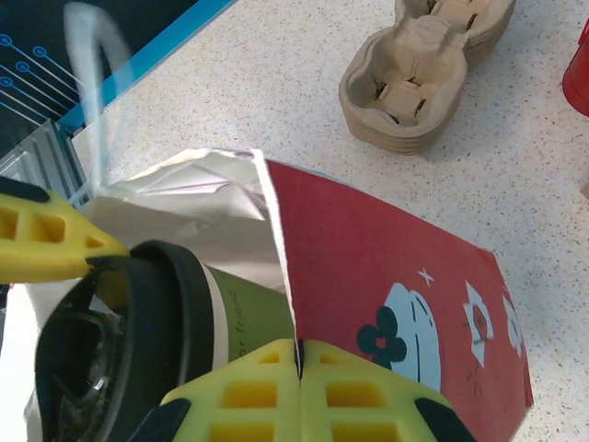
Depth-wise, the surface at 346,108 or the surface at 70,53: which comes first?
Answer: the surface at 346,108
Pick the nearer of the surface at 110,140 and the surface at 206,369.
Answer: the surface at 206,369
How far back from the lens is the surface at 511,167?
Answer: 0.371 m
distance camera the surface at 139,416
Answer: 0.095 m
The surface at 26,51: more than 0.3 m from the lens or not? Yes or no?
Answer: yes
